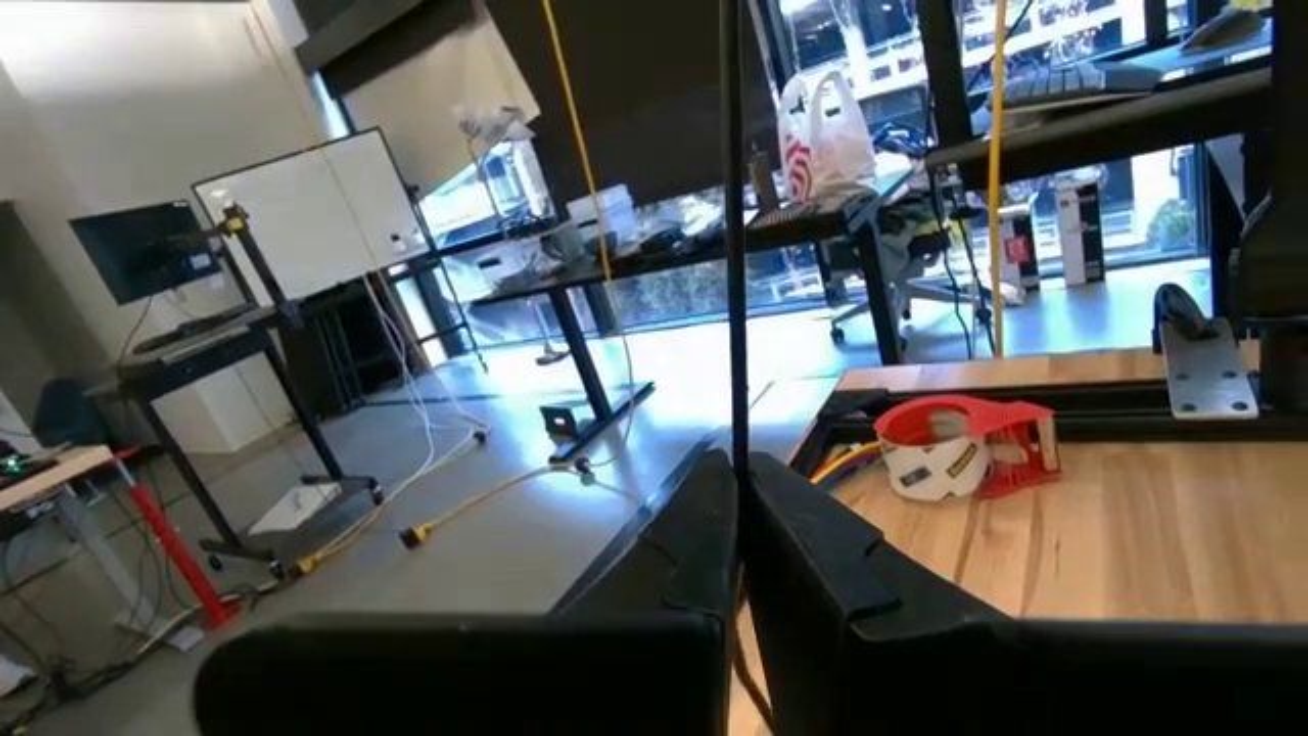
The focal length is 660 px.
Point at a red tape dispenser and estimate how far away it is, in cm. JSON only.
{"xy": [969, 446], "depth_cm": 44.7}
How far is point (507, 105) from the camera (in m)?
3.501
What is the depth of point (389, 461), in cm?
295.7
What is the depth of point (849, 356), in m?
2.487
